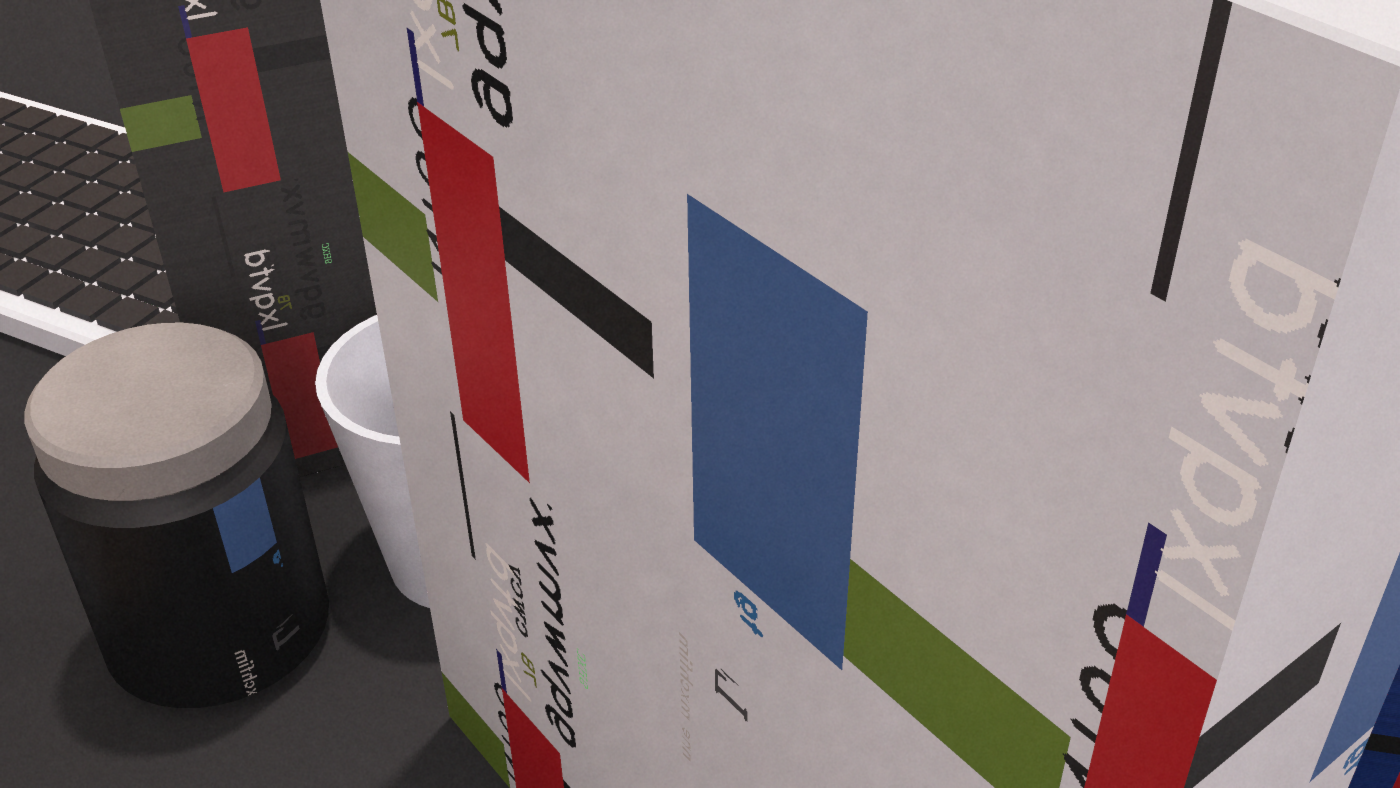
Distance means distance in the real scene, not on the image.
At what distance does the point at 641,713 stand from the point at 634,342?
9.8 centimetres

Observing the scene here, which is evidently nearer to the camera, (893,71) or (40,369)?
(893,71)

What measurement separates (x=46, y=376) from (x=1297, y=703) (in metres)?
0.33

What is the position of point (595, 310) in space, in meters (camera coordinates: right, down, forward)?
(-0.018, -0.014, 0.252)

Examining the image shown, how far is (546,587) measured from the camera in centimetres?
32.4

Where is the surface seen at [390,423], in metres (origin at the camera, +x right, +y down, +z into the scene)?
(-0.097, 0.009, 0.467)

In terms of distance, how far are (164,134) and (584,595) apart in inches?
8.09

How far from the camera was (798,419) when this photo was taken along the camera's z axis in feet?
0.70

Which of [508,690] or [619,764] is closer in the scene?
[619,764]

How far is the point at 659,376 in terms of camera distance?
24.3 centimetres

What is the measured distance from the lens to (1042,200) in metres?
0.16

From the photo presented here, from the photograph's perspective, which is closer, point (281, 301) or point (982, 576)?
point (982, 576)

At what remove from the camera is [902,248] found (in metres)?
0.18

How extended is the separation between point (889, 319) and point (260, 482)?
0.832 feet

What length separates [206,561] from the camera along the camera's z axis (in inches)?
15.53

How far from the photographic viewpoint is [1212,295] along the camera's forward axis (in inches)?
5.71

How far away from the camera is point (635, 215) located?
0.23 m
